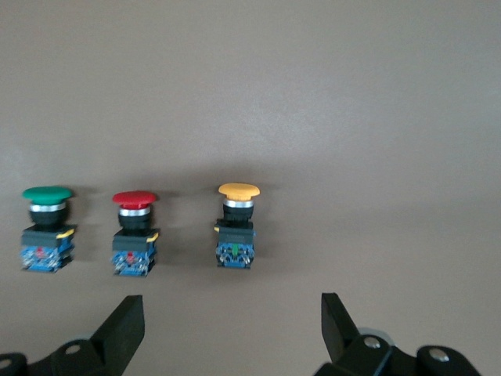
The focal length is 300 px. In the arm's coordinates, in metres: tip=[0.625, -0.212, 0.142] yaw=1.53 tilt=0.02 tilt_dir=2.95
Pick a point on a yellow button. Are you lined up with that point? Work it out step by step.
Yellow button: at (238, 223)
Going straight down, the gripper lands at: (239, 238)
Offset right in the picture ~ -0.002 m
Offset up in the picture ~ 0.013 m
Picture right, in the arm's axes = (cos(yaw), sin(yaw)) = (cos(1.53), sin(1.53)) = (0.041, 0.999)
Picture up, in the arm's axes = (-sin(yaw), cos(yaw)) = (-0.999, 0.041)
Move = offset right * picture right + offset up * picture up = -0.002 * (0.041, 0.999) + 0.013 * (-0.999, 0.041) = (-0.013, -0.001) m
Goal = tip + move = (0.625, -0.212) + (-0.013, -0.001) = (0.612, -0.213) m
Distance to move = sqrt((-0.013)**2 + (-0.001)**2) = 0.013 m
Lined up (within 0.02 m)? 0.013 < 0.02, so yes
